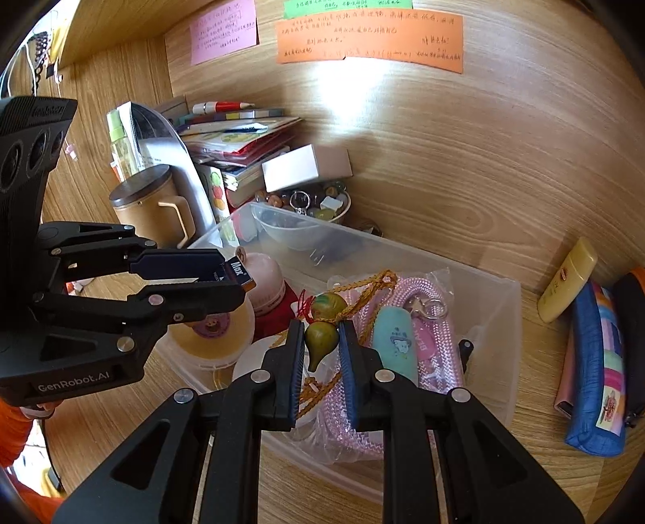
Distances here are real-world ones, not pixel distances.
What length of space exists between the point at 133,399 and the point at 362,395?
214mm

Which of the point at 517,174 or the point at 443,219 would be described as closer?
the point at 517,174

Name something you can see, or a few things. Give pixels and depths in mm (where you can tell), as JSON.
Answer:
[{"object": "gourd charm", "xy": [321, 341], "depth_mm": 107}, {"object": "braided pink rope", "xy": [437, 323]}]

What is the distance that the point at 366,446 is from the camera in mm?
87

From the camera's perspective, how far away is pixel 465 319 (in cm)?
17.8

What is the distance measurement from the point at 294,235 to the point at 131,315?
173mm

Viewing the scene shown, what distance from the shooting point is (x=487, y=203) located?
0.666 feet

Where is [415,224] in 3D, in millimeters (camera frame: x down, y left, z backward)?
(-49, -109, -265)

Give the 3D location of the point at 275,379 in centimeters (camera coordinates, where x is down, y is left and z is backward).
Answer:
(3.6, 1.4, -7.5)

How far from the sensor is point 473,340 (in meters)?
0.172

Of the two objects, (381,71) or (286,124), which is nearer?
(381,71)

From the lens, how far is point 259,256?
21.2cm

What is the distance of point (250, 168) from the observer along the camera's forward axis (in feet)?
0.773

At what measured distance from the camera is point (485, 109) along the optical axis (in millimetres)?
149

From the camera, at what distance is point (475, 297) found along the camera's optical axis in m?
0.160

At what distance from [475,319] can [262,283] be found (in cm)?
17.7

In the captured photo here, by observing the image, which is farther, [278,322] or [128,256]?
[278,322]

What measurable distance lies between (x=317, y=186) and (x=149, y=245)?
182mm
